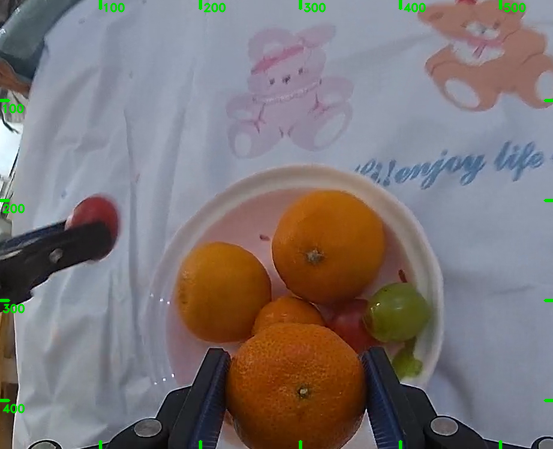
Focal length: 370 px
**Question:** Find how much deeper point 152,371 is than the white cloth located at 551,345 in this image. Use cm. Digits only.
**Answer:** 8.6

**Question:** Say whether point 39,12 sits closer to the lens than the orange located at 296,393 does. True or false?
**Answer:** False.

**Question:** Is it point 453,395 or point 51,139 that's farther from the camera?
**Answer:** point 51,139

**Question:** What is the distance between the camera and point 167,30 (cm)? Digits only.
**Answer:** 42.0

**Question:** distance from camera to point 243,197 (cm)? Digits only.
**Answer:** 25.9

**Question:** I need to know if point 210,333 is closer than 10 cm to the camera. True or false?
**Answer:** False.

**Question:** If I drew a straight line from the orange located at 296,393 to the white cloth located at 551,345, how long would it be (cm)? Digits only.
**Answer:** 14.4

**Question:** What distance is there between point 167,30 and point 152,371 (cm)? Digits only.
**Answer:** 40.5

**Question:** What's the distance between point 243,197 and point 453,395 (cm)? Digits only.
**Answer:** 18.4

